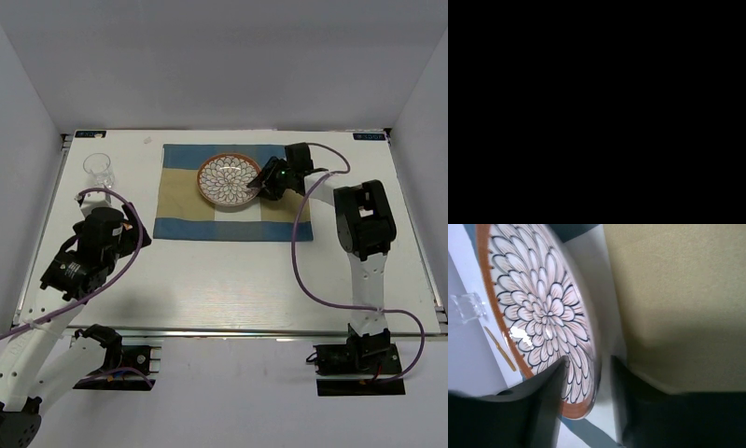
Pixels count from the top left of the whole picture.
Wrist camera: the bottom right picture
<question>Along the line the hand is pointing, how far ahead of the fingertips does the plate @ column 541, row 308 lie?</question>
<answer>Roughly 7 cm</answer>
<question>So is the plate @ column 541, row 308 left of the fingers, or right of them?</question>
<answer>Left</answer>
